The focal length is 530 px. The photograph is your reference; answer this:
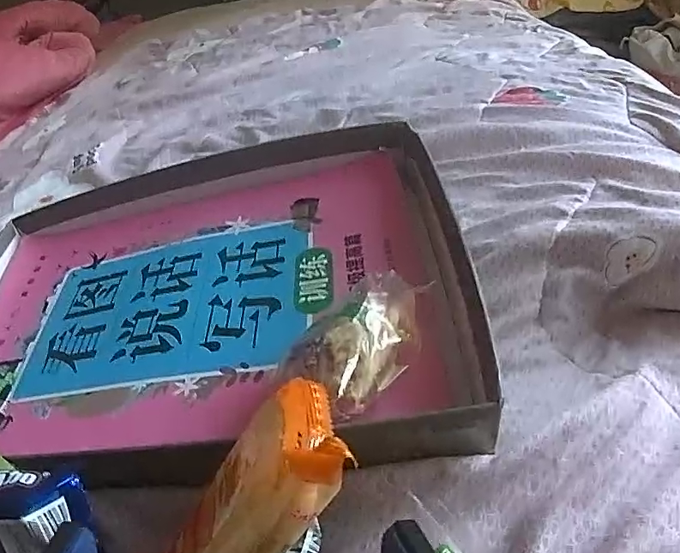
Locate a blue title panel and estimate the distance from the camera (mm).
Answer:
[178, 315], 261 mm

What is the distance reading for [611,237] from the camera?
0.770 feet

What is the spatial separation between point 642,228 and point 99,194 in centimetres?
34.4

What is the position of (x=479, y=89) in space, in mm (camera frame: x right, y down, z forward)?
(136, -181, 470)

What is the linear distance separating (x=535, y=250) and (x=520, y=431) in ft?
0.324

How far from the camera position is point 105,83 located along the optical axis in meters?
0.821

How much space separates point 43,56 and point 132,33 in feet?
2.799

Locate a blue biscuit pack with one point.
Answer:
(7, 513)

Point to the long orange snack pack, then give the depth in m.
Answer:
(238, 538), 0.116 m

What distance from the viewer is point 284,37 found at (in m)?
0.785

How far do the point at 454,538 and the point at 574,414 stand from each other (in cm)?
6.5

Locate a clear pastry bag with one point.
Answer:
(367, 333)

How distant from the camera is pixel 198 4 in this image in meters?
1.773

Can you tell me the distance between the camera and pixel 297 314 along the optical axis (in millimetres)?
248

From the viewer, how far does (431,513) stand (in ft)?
0.524

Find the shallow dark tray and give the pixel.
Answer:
(470, 307)

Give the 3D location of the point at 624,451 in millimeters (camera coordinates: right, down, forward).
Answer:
(107, 56, 166)

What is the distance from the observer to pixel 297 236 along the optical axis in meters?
0.298

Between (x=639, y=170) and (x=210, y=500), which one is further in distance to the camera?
(x=639, y=170)

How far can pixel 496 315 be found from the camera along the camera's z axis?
23.4 cm

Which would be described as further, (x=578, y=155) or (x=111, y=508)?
(x=578, y=155)
